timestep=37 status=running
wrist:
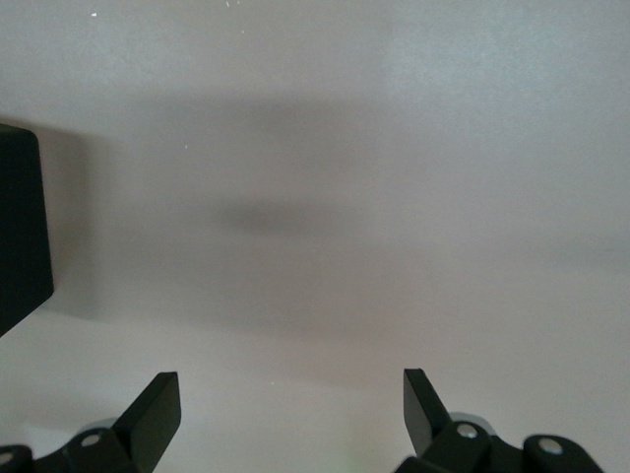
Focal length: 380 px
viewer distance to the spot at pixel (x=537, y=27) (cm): 32.2
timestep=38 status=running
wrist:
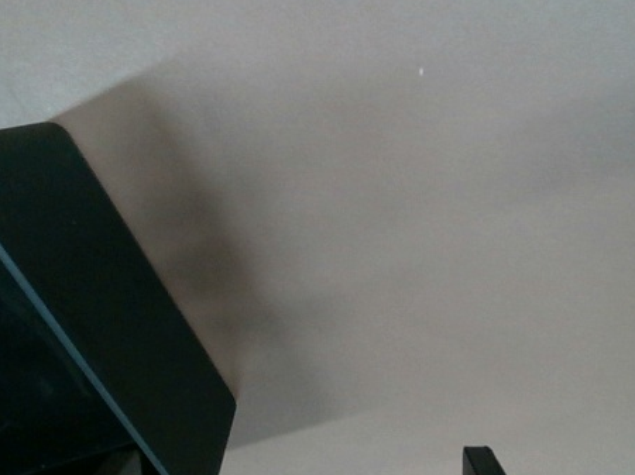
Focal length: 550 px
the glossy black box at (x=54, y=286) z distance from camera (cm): 25.5
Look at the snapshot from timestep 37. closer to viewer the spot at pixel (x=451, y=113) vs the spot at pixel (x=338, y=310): spot at pixel (x=451, y=113)
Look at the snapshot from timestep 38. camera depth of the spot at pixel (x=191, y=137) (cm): 31.4
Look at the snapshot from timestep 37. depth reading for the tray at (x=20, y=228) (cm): 42.9
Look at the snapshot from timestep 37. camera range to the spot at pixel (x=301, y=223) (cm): 42.0
